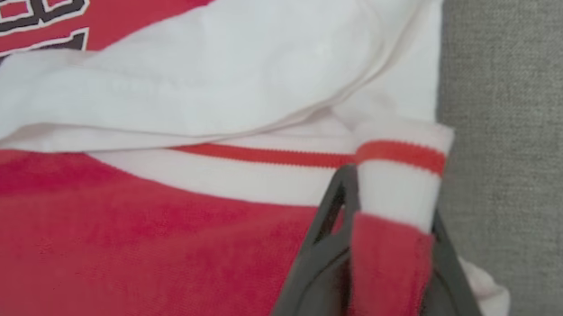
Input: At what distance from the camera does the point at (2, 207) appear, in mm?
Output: around 193 mm
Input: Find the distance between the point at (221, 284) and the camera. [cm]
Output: around 15.2 cm
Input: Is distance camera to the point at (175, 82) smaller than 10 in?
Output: yes
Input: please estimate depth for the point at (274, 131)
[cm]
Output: around 15.0 cm
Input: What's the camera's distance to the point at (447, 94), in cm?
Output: around 13.5 cm
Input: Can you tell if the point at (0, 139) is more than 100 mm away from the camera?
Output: yes
